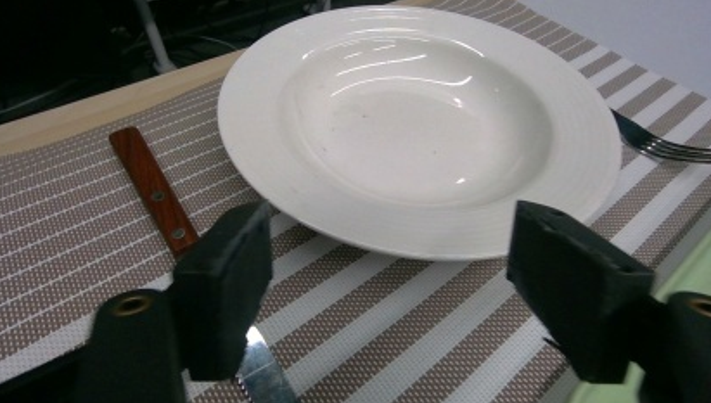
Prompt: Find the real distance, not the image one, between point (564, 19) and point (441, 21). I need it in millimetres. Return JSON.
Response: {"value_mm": 165}

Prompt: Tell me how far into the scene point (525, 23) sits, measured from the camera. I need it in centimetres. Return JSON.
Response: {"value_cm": 33.9}

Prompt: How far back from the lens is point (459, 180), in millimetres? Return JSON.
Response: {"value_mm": 203}

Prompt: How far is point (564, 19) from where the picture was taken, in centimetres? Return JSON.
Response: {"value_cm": 34.8}

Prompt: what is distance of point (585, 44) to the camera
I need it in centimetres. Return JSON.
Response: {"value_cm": 32.3}

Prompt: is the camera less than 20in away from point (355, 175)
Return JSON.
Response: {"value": true}

